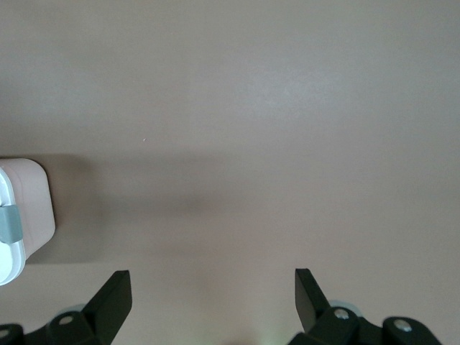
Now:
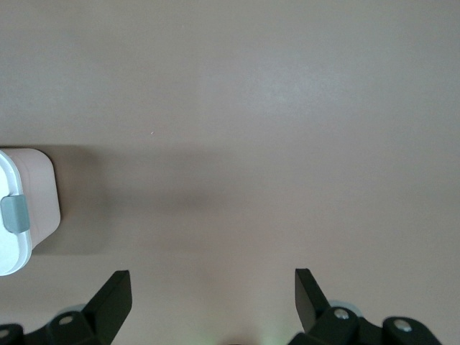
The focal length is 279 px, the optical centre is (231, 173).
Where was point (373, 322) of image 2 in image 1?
on the gripper
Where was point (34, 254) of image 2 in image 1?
[28, 264]
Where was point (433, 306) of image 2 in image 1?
[430, 304]
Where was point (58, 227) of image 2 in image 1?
[53, 236]
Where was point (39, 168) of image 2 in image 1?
[32, 178]
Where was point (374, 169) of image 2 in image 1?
[366, 169]
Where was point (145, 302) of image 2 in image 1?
[142, 308]
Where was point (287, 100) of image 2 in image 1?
[277, 103]
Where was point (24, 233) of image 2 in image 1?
[17, 243]
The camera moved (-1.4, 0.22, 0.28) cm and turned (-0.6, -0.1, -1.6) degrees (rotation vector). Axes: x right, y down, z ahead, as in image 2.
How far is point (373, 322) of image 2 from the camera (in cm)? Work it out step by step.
In image 1: it moves with the camera, so can't triangulate
Depth by eye ≈ 66.4 cm
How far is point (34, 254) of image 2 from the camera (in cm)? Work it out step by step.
In image 1: (28, 264)
Lens distortion: small
Without the rotation = (28, 264) rotated by (0.6, 0.1, 1.6) degrees = (27, 255)
Parallax in x = 27 - 34 = -7 px, too small to triangulate
Depth by eye ≈ 65.2 cm
